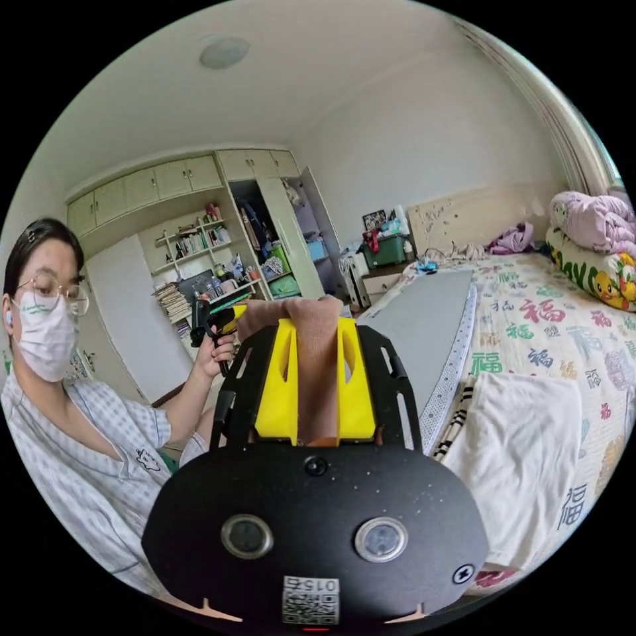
the surface at (362, 250) observed depth	2.5 metres
the surface at (328, 163) depth from viewpoint	2.4 metres
the surface at (317, 195) camera range	2.9 metres
d_depth(the surface at (332, 285), the surface at (372, 205))	1.2 metres
